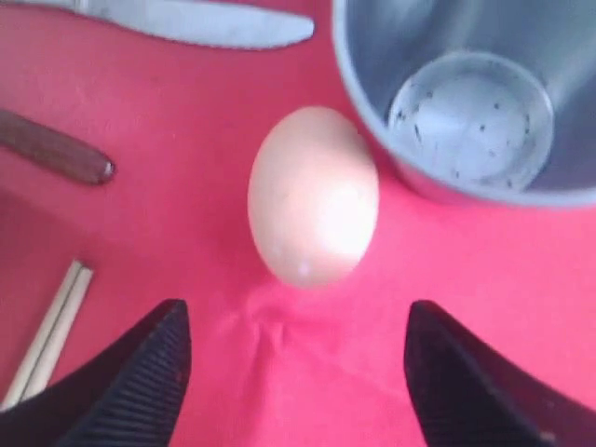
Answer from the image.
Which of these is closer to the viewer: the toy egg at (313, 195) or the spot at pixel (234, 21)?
the toy egg at (313, 195)
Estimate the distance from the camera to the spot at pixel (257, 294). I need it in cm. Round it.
17 cm
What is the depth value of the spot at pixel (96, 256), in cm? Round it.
18 cm
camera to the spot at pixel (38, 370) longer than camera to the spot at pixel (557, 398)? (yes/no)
yes
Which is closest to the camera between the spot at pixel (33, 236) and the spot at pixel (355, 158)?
the spot at pixel (355, 158)
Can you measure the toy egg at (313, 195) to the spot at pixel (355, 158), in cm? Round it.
2 cm
